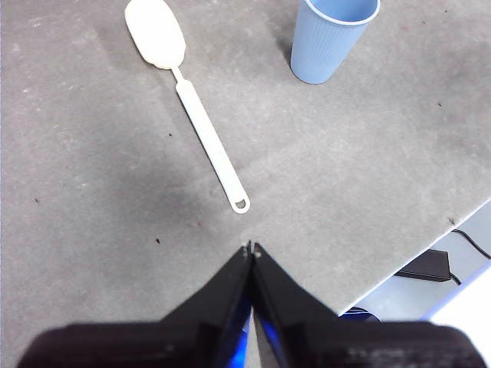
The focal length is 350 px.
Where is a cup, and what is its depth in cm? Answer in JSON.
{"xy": [330, 26], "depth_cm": 34.8}
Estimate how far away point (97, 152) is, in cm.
36.6
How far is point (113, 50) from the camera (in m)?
0.422
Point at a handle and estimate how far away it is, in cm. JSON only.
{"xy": [238, 197], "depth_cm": 36.3}
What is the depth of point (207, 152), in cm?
37.5
